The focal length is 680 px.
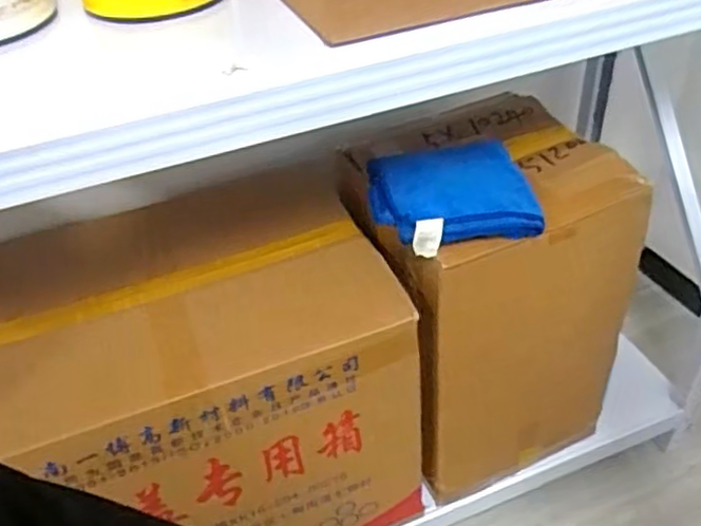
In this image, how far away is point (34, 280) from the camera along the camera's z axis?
98.3cm

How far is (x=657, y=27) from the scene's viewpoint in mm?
669

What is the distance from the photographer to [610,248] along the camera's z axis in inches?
34.56

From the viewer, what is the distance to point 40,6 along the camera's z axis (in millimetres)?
706

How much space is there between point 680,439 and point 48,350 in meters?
1.156

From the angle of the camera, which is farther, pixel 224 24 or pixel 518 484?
pixel 518 484

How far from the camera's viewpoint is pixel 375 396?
85.8 centimetres

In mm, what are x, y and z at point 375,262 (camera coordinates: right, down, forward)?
(31, -1, 866)

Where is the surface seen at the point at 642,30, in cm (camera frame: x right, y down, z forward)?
(28.5, -22.8, 66.7)

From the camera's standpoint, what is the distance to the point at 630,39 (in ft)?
2.182

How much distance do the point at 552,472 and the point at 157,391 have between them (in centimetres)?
74.4

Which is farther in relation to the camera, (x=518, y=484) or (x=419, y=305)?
(x=518, y=484)

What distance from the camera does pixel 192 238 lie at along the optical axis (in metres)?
1.002

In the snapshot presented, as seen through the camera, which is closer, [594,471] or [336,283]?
[336,283]

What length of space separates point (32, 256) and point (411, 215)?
586 millimetres

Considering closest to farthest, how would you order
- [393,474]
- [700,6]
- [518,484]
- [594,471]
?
[700,6]
[393,474]
[518,484]
[594,471]

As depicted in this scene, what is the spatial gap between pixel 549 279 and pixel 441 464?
33.5 centimetres

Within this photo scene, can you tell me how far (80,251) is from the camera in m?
1.007

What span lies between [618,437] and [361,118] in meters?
0.847

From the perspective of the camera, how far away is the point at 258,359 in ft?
2.501

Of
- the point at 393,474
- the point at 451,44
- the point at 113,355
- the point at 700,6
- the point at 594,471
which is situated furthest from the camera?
the point at 594,471

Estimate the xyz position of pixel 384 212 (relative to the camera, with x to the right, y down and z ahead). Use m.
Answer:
(0.041, -0.060, 0.817)

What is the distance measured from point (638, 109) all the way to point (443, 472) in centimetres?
74.2
